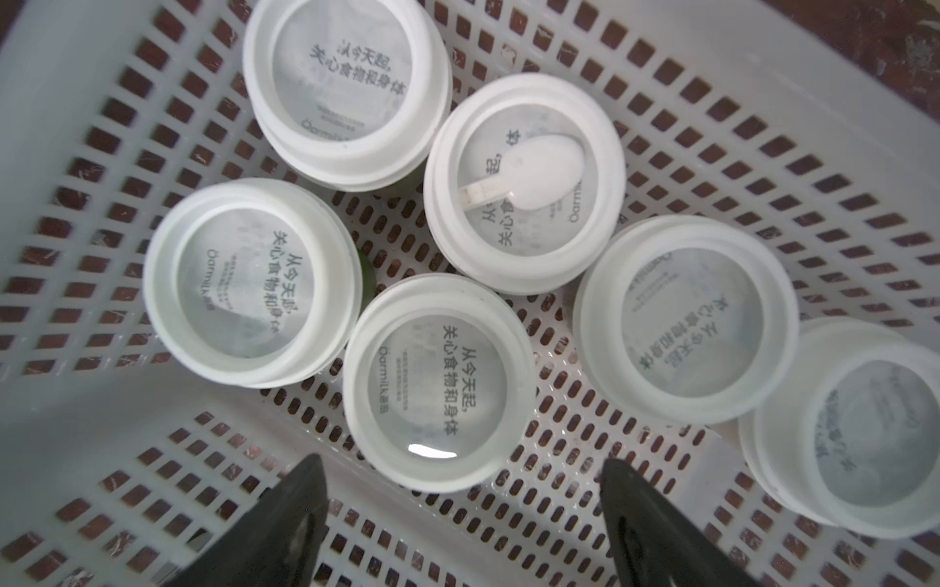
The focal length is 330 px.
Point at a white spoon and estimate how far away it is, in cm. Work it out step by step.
Location: (524, 183)
Endpoints: (461, 199), (584, 156)
Size in pixels = √((584 − 461)² + (199 − 156)²) = 130 px
Physical size ≈ 4.5 cm
Distance = focal length × physical size / size in pixels = 330 × 4.5 / 130 = 11.4 cm
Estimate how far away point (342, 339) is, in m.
0.12
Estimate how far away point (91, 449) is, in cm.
13.8
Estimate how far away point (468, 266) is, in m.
0.12
